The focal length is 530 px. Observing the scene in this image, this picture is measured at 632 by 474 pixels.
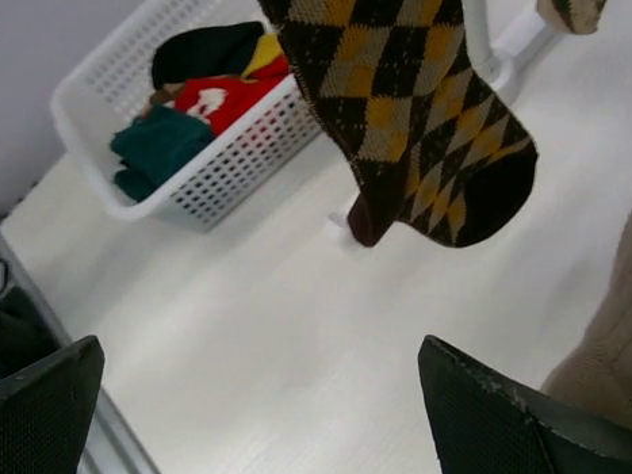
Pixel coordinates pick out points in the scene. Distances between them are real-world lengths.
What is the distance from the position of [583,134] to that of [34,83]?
0.658 m

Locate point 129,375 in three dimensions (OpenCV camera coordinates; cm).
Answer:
(-17.5, 13.0, 47.7)

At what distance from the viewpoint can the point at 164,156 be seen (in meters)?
0.506

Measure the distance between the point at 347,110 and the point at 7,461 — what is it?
151mm

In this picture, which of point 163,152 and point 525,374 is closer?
point 525,374

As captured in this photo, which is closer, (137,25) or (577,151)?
(577,151)

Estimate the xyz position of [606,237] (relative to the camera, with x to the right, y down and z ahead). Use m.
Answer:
(0.201, 0.001, 0.383)

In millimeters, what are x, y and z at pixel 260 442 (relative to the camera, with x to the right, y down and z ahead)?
(-43, 159, 399)

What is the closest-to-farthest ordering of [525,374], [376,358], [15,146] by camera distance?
[525,374], [376,358], [15,146]

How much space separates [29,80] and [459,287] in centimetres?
62.3

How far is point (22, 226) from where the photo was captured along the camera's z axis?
0.660 meters

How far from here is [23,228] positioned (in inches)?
25.85

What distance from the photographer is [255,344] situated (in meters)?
0.444

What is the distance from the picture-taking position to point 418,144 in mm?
229

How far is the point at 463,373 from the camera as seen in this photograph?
0.121 m

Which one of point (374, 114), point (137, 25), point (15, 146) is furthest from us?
point (15, 146)

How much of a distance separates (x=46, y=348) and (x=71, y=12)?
1.472 ft

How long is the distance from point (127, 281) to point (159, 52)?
25.8 cm

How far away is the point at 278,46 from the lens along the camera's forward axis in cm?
53.2

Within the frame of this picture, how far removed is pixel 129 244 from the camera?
0.564 meters

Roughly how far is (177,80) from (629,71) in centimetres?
43.1

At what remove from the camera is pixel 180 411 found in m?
0.439

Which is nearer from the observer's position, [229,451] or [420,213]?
[420,213]
